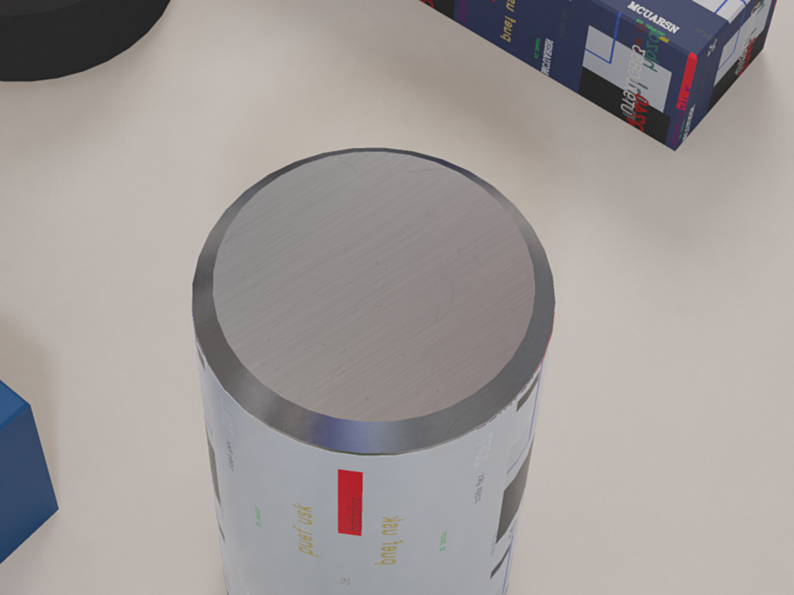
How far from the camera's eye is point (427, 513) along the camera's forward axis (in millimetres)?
358

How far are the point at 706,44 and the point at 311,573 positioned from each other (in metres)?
0.18

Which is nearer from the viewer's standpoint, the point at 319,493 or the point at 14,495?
the point at 319,493

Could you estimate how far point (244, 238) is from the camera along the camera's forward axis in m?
0.35

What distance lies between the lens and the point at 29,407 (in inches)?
16.34

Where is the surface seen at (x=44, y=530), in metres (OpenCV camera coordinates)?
(-0.083, 0.055, 0.455)

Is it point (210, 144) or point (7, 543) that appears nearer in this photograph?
point (7, 543)

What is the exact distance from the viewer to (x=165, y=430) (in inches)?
18.51

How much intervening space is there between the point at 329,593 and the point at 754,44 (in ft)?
0.72

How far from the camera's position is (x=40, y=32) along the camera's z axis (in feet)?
1.66

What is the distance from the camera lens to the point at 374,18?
542 millimetres

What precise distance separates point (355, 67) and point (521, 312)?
20.0cm

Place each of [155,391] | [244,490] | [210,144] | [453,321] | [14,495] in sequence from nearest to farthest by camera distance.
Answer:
1. [453,321]
2. [244,490]
3. [14,495]
4. [155,391]
5. [210,144]

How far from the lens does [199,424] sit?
0.47 m

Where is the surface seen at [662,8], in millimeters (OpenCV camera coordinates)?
(68, -74, 494)

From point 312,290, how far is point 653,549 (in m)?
0.14

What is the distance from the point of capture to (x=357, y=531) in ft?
1.18
